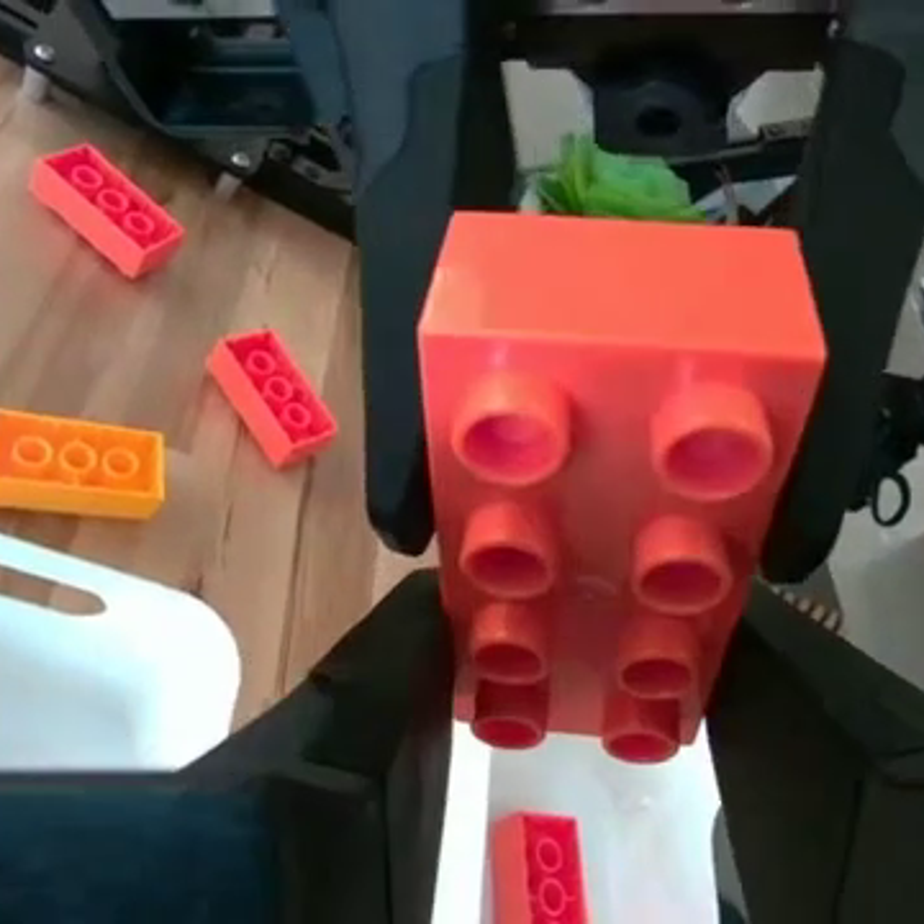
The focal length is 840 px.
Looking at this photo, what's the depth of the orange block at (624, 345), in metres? 0.067m
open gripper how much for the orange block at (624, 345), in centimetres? 3.2cm
